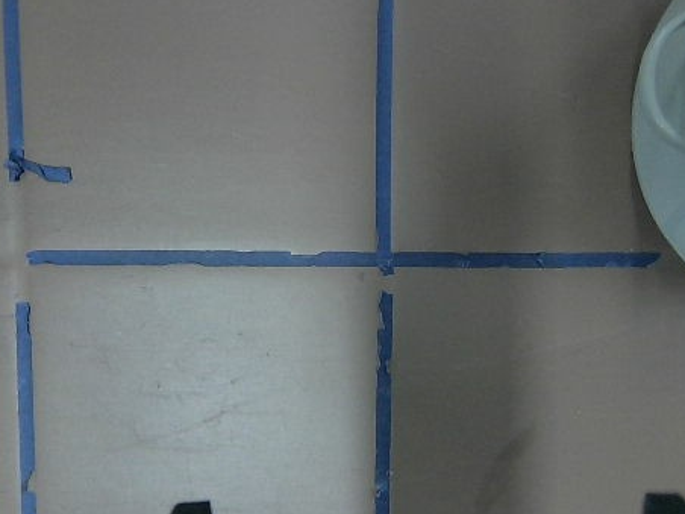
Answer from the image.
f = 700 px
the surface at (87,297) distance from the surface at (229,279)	95 mm
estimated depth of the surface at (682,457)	472 mm
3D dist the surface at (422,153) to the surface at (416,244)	60 mm
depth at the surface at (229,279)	469 mm
